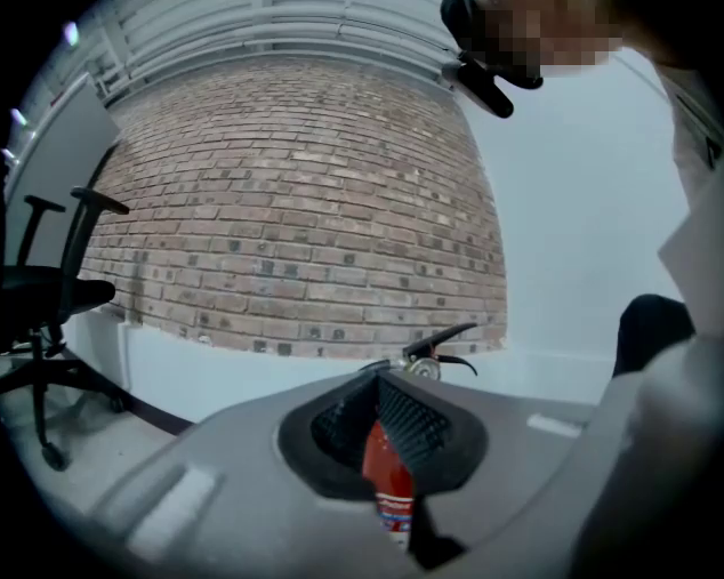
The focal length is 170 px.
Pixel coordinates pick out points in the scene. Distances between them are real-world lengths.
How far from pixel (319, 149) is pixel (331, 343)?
About 71.6 cm.
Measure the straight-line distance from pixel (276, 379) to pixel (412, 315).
About 46.0 cm.
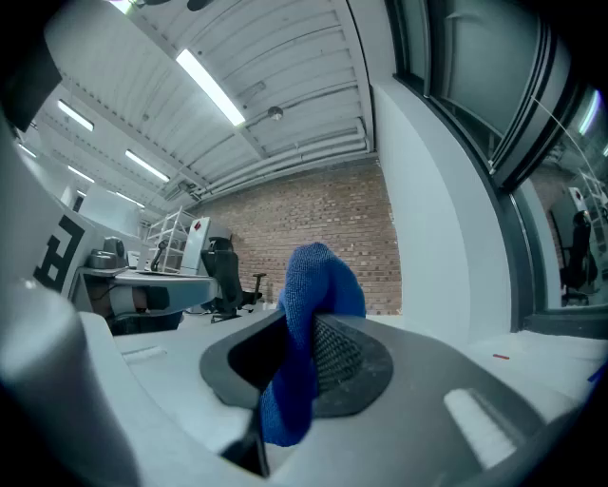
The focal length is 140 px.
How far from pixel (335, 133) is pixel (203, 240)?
About 249.0 cm.
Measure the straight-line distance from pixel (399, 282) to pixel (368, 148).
About 174.4 cm.
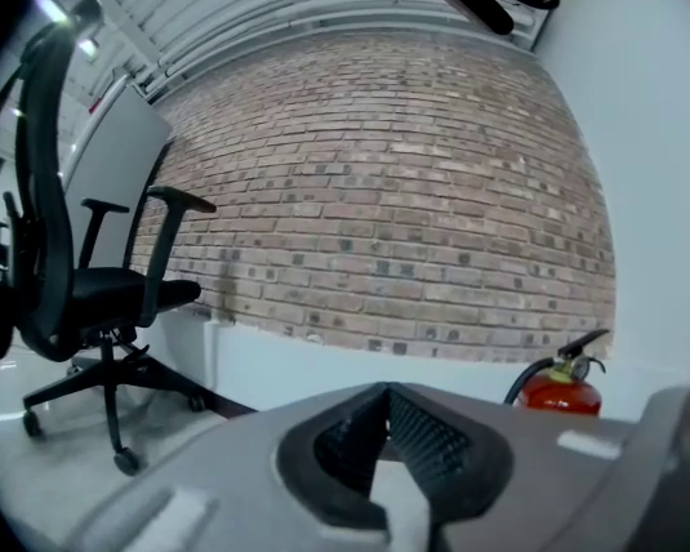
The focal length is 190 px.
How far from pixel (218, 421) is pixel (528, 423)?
About 81.0 cm.
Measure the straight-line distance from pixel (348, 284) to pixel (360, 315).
About 9.8 cm.
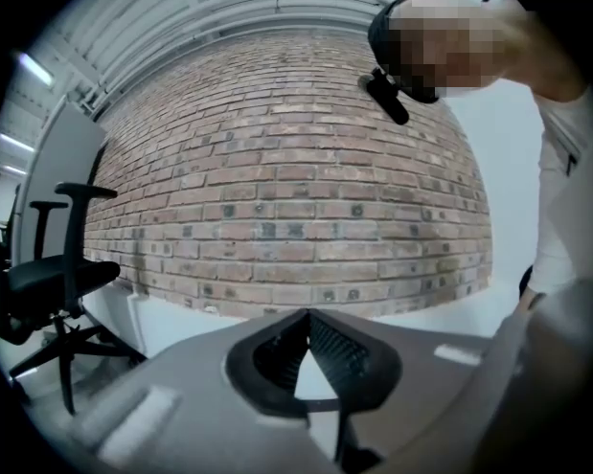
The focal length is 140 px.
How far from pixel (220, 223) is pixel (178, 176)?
About 26.9 cm.
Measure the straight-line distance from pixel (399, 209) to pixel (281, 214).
About 35.0 cm.
